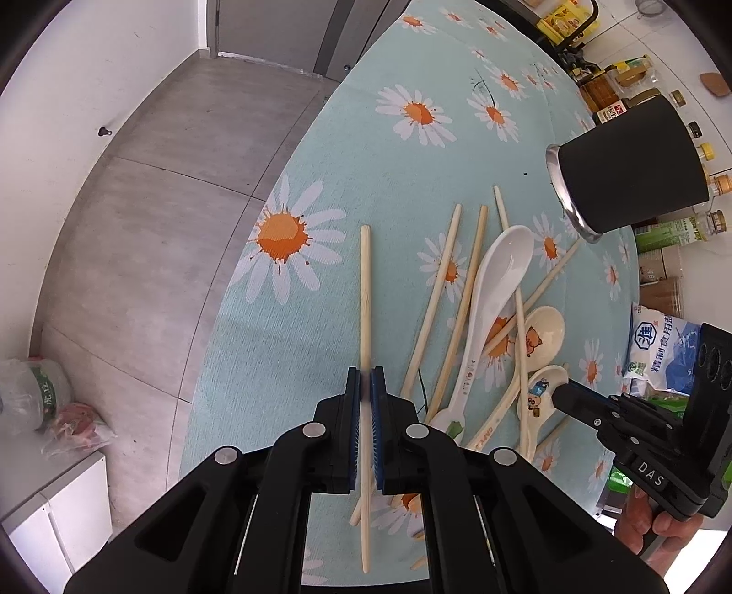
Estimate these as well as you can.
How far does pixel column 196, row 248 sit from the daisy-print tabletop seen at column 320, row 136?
roughly 965 millimeters
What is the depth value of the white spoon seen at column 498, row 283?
roughly 152 millimeters
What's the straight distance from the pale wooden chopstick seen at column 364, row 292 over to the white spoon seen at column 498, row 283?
roughly 80 millimeters
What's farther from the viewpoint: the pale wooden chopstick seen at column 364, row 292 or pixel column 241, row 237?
pixel column 241, row 237
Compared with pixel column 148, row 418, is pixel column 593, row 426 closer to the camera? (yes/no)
yes
